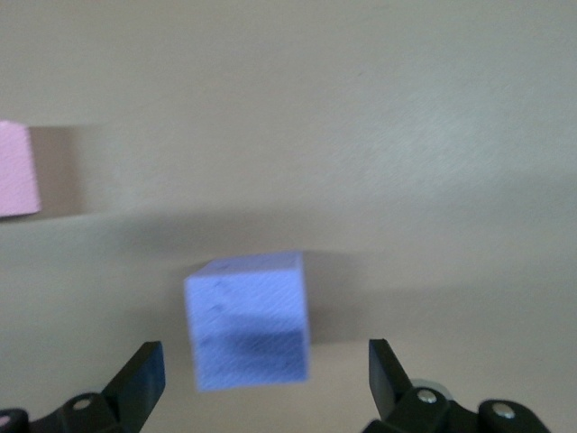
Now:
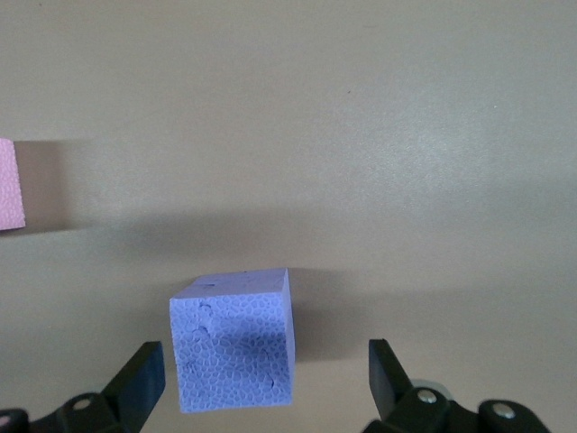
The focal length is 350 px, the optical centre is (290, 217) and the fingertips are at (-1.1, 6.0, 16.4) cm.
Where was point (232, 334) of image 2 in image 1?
[247, 312]
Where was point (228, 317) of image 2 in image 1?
[243, 295]
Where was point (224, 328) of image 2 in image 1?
[240, 307]
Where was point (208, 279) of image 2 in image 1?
[222, 261]
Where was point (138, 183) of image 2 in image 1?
[150, 168]
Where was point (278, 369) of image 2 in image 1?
[293, 347]
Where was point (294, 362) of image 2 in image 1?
[308, 340]
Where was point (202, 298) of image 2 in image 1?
[218, 277]
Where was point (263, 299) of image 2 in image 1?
[277, 278]
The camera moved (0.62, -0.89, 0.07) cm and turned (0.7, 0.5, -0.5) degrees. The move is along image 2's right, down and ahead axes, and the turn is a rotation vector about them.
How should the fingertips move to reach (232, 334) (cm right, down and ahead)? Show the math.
In image 1: (247, 312)
Lens distortion: small
With the camera's turn undone = (247, 312) rotated by (-0.7, -0.5, 0.5) degrees = (243, 316)
Disparity in y = 316 - 334 = -18 px
Pixels from centre = 316 - 217 = 99 px
Depth = (focal length * move down - pixels from centre * move ahead) / disparity = (350 * (-0.89) - 99 * 0.07) / (-18) = (-311.5 - 6.93) / (-18) = -318.43 / (-18) = 17.7 cm
Right of the camera = (x - centre x) * depth / focal length = (232 - 290) * 17.7 / 350 = -2.9 cm
Down from the camera = (y - centre y) * depth / focal length = (334 - 217) * 17.7 / 350 = 5.9 cm
Offset = (right, down, depth) - fingertips = (-2.9, 5.9, 17.7) - (-1.1, 6.0, 16.4) = (-1.8, -0.1, 1.3) cm
Is that point where the fingertips would close? maybe
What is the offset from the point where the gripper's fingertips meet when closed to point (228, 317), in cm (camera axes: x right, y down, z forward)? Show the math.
In image 1: (243, 295)
Lens distortion: small
With the camera's turn undone = (243, 295) rotated by (-0.7, -0.5, 0.5) degrees = (239, 299)
Disparity in y = 299 - 317 = -18 px
Pixels from centre = 299 - 217 = 82 px
Depth = (focal length * move down - pixels from centre * move ahead) / disparity = (350 * (-0.89) - 82 * 0.07) / (-18) = (-311.5 - 5.74) / (-18) = -317.24 / (-18) = 17.6 cm
Right of the camera = (x - centre x) * depth / focal length = (228 - 290) * 17.6 / 350 = -3.1 cm
Down from the camera = (y - centre y) * depth / focal length = (317 - 217) * 17.6 / 350 = 5.0 cm
Offset = (right, down, depth) - fingertips = (-3.1, 5.0, 17.6) - (-1.1, 6.0, 16.4) = (-2.0, -1.0, 1.2) cm
Is that point where the fingertips would close? maybe
